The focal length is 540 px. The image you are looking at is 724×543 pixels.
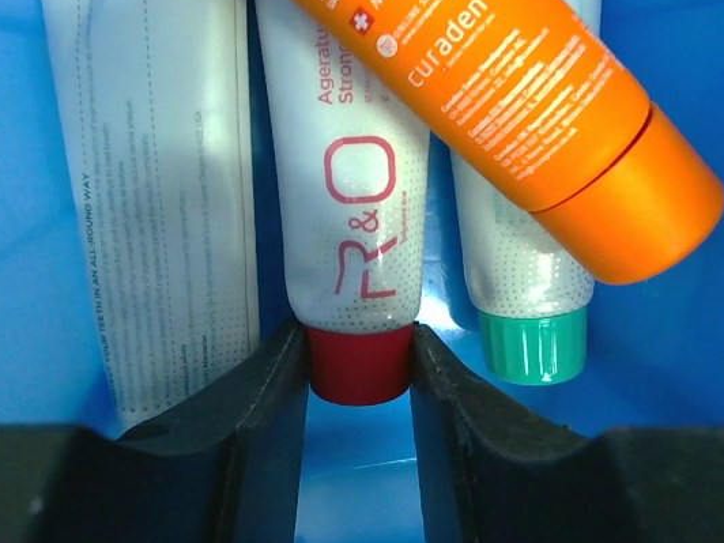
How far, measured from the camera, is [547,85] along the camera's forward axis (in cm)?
8.3

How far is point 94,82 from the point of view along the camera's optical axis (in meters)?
0.11

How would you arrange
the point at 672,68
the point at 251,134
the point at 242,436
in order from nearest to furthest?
the point at 242,436 → the point at 672,68 → the point at 251,134

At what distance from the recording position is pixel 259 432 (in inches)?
2.91

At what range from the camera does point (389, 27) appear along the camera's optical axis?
8.4cm

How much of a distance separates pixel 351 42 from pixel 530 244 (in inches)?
2.40

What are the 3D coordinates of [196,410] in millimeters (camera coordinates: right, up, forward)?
(-25, -21, 81)

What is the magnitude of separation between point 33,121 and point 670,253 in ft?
0.40

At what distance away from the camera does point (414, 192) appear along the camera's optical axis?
0.378 ft

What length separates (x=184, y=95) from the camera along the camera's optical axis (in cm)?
10.9

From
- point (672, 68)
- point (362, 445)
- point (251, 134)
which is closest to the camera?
point (672, 68)

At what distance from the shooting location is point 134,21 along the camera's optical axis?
0.345ft

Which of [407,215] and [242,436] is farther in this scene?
[407,215]

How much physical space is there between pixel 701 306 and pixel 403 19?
0.08m

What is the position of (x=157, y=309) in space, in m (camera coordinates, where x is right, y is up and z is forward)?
(-0.046, -0.008, 0.119)

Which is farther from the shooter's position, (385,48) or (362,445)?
(362,445)

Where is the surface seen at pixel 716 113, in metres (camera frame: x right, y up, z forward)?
(0.065, 0.029, 0.097)

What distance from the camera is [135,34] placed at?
0.346 feet

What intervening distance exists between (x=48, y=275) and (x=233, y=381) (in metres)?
0.04

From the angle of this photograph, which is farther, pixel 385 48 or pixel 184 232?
pixel 184 232

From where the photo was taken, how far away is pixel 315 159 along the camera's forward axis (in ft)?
0.36

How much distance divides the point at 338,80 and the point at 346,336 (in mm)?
56
